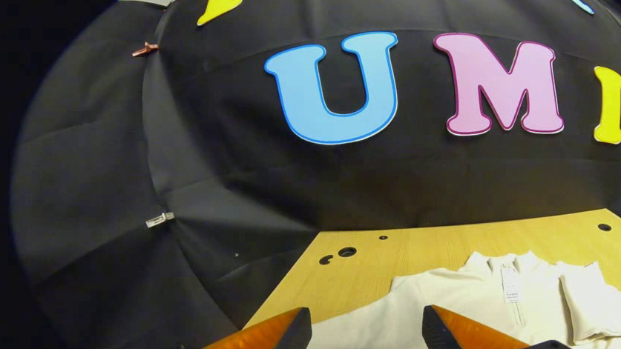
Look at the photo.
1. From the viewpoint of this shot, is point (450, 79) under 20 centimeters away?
no
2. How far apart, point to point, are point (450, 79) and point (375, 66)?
about 17.1 centimeters
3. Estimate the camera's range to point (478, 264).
about 37.6 centimeters
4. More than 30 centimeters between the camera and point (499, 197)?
yes
